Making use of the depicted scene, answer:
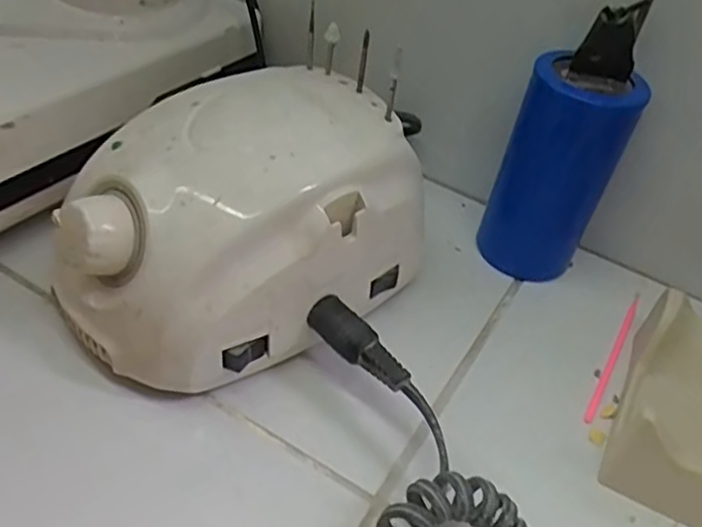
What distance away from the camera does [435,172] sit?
366mm

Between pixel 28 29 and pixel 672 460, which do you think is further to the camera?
pixel 28 29

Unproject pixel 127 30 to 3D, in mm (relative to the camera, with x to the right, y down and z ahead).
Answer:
(-106, -111, 314)

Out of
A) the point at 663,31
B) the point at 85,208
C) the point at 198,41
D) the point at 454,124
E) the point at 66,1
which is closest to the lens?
the point at 85,208

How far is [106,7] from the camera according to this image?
11.52 inches

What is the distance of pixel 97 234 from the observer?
218 millimetres

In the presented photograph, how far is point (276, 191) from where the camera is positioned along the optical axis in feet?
0.769

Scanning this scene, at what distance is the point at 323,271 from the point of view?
9.83 inches

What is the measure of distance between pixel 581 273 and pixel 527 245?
0.041 metres

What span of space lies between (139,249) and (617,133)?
0.204 meters

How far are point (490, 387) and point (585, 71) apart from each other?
138 millimetres

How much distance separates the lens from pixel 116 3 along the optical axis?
0.984 ft

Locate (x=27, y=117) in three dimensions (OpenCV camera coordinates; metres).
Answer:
(-0.124, -0.056, 0.253)

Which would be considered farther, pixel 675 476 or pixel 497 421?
pixel 497 421

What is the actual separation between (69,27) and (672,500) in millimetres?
302

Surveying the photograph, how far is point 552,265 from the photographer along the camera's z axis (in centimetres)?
33.1

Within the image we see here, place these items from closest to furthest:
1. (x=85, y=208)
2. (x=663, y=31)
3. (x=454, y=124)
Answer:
(x=85, y=208) < (x=663, y=31) < (x=454, y=124)

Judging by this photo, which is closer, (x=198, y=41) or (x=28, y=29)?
(x=28, y=29)

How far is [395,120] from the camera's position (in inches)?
10.97

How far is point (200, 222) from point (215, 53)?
0.146m

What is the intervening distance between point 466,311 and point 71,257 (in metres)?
0.192

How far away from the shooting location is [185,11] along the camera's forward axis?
1.095ft

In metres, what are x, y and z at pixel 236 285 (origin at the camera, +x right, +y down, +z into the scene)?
(-0.040, 0.008, 0.228)
